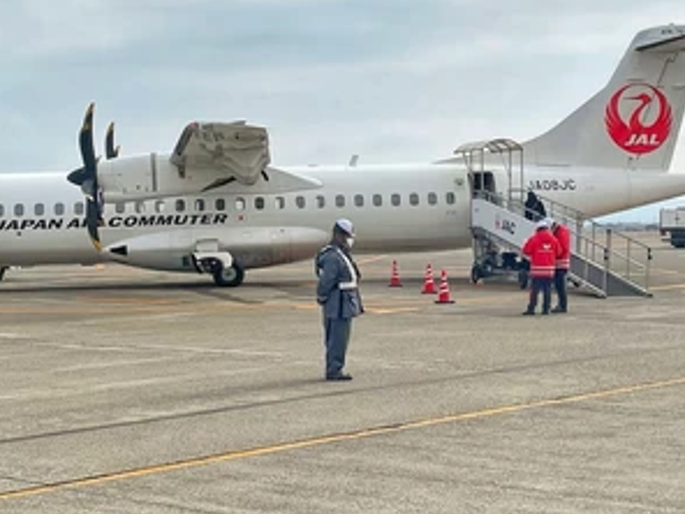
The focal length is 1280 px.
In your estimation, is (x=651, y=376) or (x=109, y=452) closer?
(x=109, y=452)

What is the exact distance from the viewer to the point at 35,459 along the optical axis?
967 cm

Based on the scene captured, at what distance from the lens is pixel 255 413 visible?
38.9 feet

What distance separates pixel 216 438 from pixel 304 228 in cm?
2297

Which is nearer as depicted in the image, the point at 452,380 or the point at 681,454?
the point at 681,454

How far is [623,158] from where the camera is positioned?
3475 cm

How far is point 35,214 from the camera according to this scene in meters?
33.3

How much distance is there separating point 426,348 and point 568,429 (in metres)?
6.47

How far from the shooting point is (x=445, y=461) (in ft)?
31.3

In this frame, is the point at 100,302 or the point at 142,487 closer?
the point at 142,487

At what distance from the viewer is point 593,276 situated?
92.2 feet

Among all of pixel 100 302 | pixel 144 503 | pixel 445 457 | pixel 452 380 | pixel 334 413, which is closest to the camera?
pixel 144 503

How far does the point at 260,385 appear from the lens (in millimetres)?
13830

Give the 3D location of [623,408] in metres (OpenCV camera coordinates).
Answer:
(2.55, 1.38, 12.04)

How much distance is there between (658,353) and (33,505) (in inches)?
408

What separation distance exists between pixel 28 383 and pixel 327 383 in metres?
3.34

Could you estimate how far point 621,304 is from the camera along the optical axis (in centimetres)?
2520

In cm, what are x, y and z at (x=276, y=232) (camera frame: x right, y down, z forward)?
(-171, -63, 3310)

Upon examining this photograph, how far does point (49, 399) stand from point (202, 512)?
17.8 ft

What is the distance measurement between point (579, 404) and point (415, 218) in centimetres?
2144

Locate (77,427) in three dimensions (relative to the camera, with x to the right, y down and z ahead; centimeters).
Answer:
(-231, 148, 1114)

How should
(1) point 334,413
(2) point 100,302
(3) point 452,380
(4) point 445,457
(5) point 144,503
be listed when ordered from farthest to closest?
(2) point 100,302
(3) point 452,380
(1) point 334,413
(4) point 445,457
(5) point 144,503

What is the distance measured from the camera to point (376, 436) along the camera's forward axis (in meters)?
10.7
